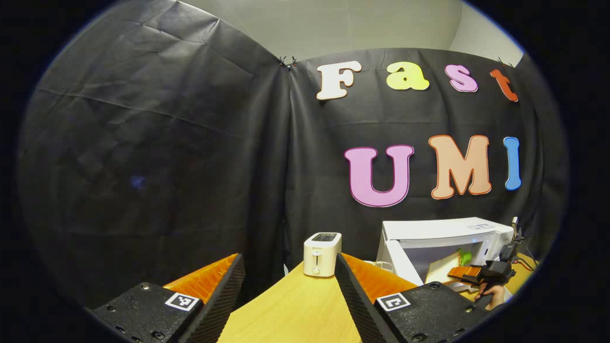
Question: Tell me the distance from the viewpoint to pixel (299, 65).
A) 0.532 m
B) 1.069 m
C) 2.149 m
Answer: B) 1.069 m

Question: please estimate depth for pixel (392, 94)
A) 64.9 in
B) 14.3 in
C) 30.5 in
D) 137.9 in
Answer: C) 30.5 in

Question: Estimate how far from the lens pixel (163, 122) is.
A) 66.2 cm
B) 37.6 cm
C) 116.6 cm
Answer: B) 37.6 cm

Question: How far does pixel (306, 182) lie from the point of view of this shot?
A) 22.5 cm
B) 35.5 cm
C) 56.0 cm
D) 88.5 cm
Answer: D) 88.5 cm

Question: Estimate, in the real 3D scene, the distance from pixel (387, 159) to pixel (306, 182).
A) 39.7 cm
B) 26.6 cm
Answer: A) 39.7 cm

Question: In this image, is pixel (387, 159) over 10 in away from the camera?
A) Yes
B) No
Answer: A) Yes

